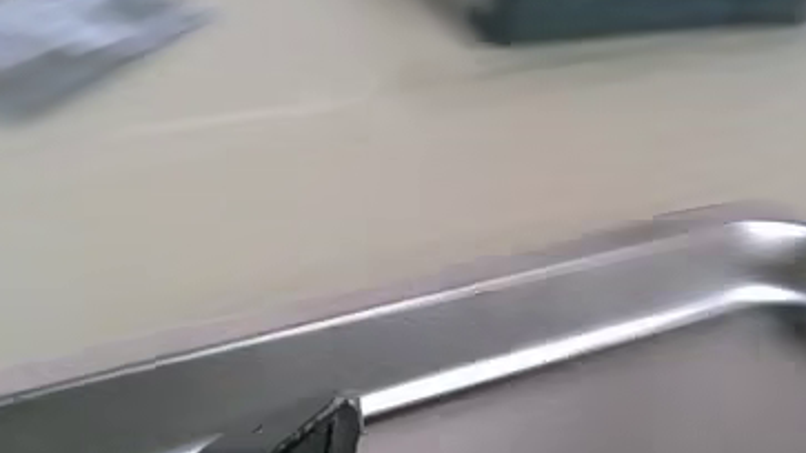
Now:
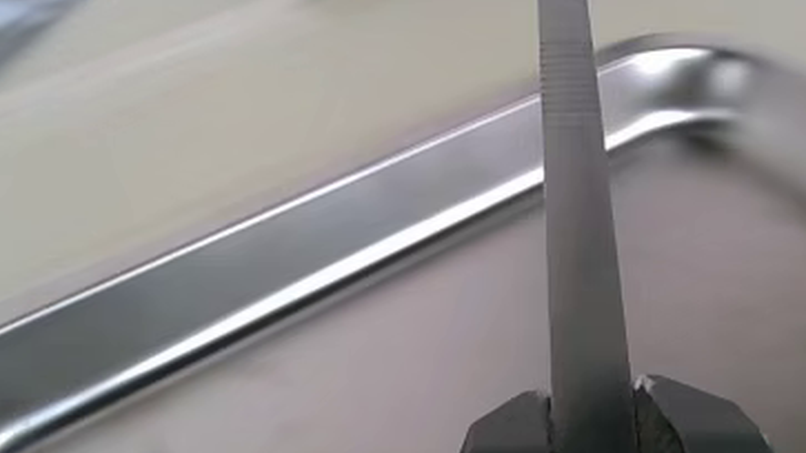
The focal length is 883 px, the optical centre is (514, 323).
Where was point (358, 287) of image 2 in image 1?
[415, 415]
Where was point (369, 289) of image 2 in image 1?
[427, 420]
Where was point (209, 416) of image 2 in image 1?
out of view
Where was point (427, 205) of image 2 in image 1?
[506, 340]
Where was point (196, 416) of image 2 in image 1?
out of view
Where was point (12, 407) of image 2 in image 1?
out of view
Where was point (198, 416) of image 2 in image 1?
out of view
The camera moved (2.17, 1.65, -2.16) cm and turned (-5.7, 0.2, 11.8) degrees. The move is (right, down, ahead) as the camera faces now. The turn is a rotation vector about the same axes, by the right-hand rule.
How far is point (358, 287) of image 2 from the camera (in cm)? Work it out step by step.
Match in image 1: (415, 415)
Lens distortion: small
With the camera's turn undone = (415, 415) rotated by (5.7, -0.2, -11.8) degrees = (424, 346)
Parallax in x = 424 − 358 = 66 px
Pixels from centre = 424 − 514 = -90 px
Depth = (focal length × move right − pixels from centre × move ahead) ÷ parallax = (883 × 2.17 − (-90) × (-2.16)) ÷ 66 = (1916.11 − 194.4) ÷ 66 = 1721.71 ÷ 66 = 26.1 cm
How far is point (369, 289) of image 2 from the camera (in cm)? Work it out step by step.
Match in image 1: (427, 420)
Lens distortion: small
With the camera's turn undone = (427, 420) rotated by (5.7, -0.2, -11.8) degrees = (437, 348)
Parallax in x = 437 − 369 = 68 px
Pixels from centre = 437 − 514 = -77 px
Depth = (focal length × move right − pixels from centre × move ahead) ÷ parallax = (883 × 2.17 − (-77) × (-2.16)) ÷ 68 = (1916.11 − 166.32) ÷ 68 = 1749.79 ÷ 68 = 25.7 cm
